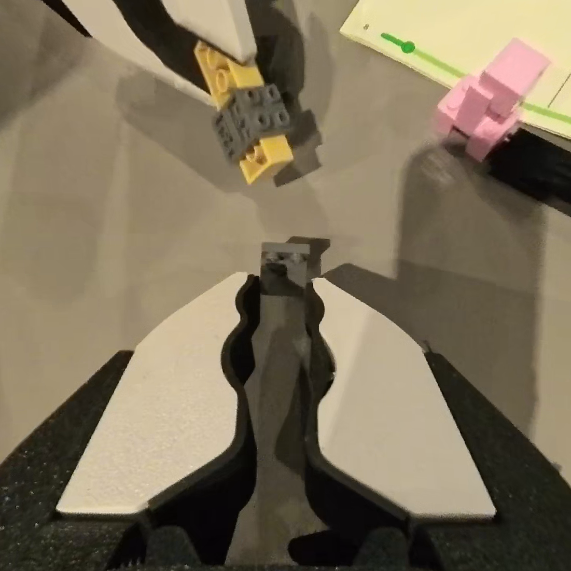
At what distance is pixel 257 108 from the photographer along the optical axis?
0.434 ft

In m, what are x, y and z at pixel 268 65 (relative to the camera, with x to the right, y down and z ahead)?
(-0.007, -0.091, 0.180)

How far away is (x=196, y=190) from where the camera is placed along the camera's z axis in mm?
178

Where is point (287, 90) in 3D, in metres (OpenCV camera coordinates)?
(0.000, -0.079, 0.177)

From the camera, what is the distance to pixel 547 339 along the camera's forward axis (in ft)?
0.476

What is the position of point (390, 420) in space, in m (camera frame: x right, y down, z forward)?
(0.019, 0.025, 0.076)

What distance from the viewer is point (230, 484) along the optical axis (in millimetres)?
68

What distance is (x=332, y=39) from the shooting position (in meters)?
0.177

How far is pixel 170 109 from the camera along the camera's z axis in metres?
0.186

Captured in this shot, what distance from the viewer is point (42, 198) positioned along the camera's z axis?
190mm

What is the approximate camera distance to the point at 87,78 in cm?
19.5

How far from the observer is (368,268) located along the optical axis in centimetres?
16.0
